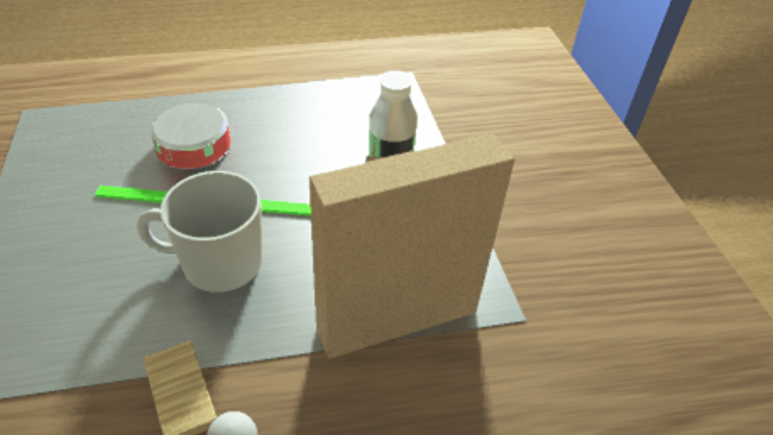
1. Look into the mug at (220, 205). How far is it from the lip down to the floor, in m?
Approximately 0.07 m
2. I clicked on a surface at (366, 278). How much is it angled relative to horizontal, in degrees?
Approximately 90 deg
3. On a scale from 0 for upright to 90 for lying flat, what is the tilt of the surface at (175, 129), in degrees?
Approximately 90 deg
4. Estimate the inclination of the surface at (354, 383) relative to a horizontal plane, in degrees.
Approximately 0 deg
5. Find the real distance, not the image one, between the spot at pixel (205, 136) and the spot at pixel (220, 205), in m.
Approximately 0.11 m
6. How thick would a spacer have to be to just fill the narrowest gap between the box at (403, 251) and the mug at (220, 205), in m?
Approximately 0.08 m
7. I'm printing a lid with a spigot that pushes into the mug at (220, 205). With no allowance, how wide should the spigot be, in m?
Approximately 0.08 m
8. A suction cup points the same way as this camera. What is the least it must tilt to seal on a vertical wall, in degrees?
Approximately 46 deg
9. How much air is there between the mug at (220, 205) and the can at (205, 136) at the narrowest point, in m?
Approximately 0.10 m
